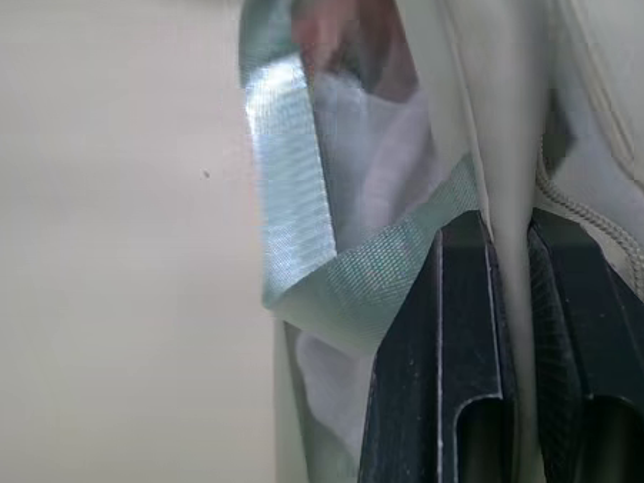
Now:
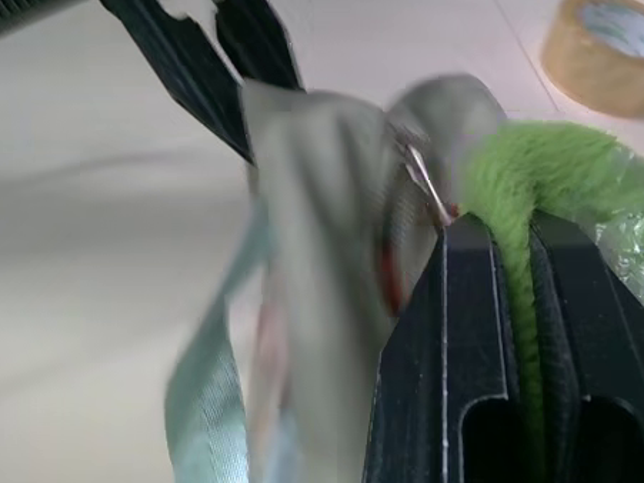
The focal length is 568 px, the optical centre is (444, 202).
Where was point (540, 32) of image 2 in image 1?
out of view
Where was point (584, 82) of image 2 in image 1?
out of view
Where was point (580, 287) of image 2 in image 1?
on the gripper
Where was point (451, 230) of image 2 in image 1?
on the gripper
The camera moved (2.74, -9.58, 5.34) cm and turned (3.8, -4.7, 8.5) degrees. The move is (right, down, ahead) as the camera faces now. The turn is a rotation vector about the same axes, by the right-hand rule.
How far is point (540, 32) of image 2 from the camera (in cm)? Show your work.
In image 1: out of view, so can't triangulate
Depth ≈ 45.3 cm
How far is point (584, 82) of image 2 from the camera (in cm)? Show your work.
In image 1: out of view, so can't triangulate
Depth ≈ 39.5 cm
